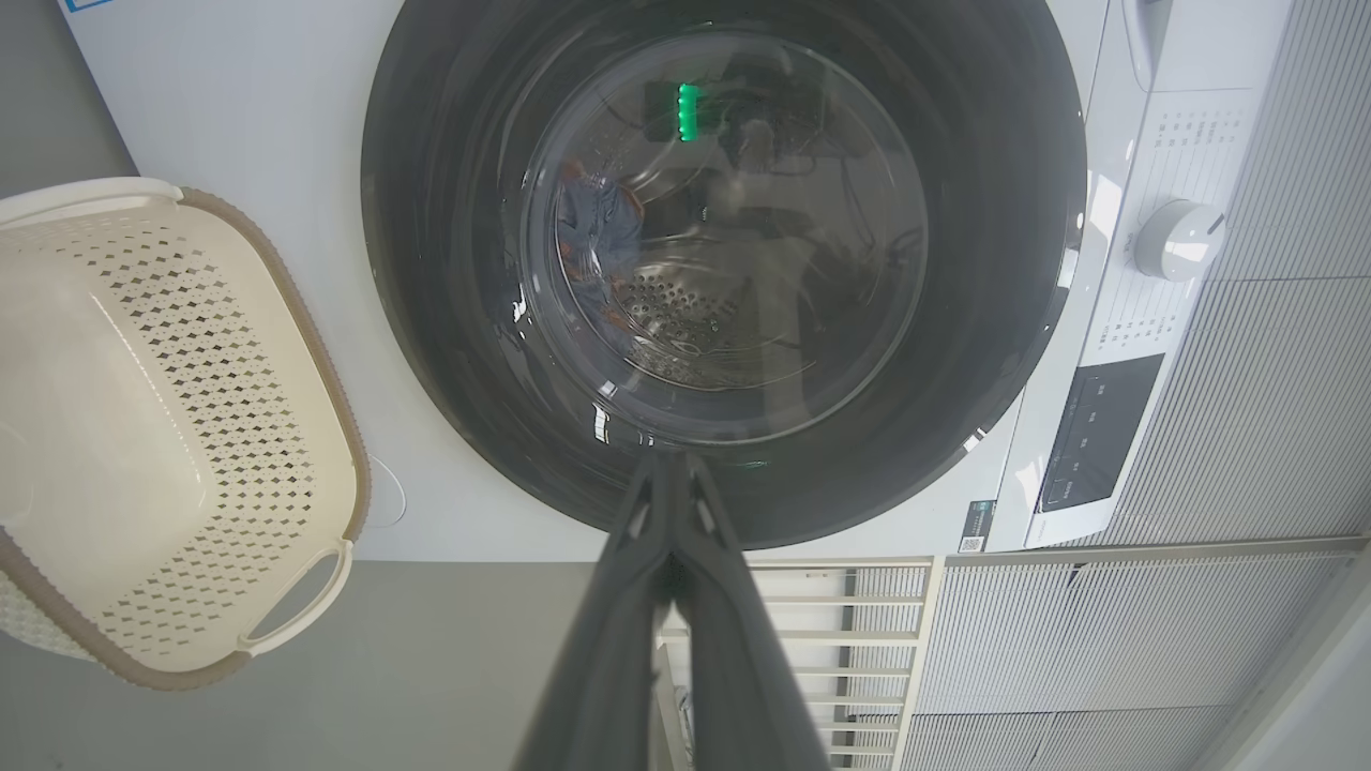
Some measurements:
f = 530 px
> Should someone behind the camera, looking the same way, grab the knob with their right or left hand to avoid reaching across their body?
right
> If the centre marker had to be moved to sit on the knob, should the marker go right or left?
right
